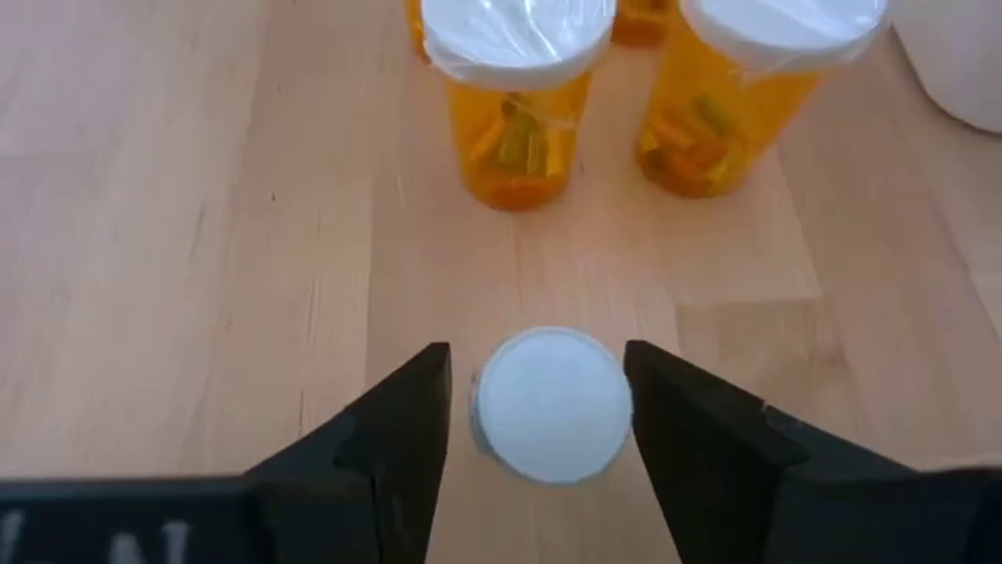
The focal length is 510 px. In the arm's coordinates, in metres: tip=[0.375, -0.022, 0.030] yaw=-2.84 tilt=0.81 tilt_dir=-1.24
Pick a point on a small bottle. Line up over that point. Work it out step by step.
Small bottle: pixel (551, 401)
Where the gripper would land: (551, 368)
Offset right in the picture ~ -0.002 m
Offset up in the picture ~ -0.013 m
Picture right, in the arm's axes = (cos(yaw), sin(yaw)) = (cos(-2.84), sin(-2.84)) = (-0.955, -0.297)
Picture up, in the arm's axes = (-sin(yaw), cos(yaw)) = (0.297, -0.955)
Move = offset right * picture right + offset up * picture up = -0.002 * (-0.955, -0.297) + (-0.013) * (0.297, -0.955) = (-0.002, 0.013) m
Target = tip + move = (0.375, -0.022) + (-0.002, 0.013) = (0.373, -0.009) m
Length of the move = sqrt((-0.002)**2 + 0.013**2) = 0.013 m
Lined up before the move (within 0.02 m)? 0.013 < 0.02, so yes
